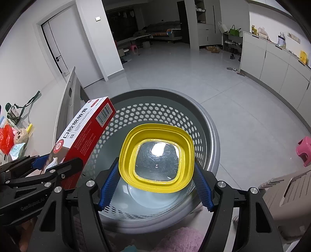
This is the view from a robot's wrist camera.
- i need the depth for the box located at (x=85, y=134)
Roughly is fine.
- Somewhere near 6 inches.
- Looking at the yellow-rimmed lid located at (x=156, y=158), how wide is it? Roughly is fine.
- About 3 inches, judging by the image.
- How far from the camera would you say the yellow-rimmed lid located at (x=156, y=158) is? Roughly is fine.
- Approximately 5 inches.
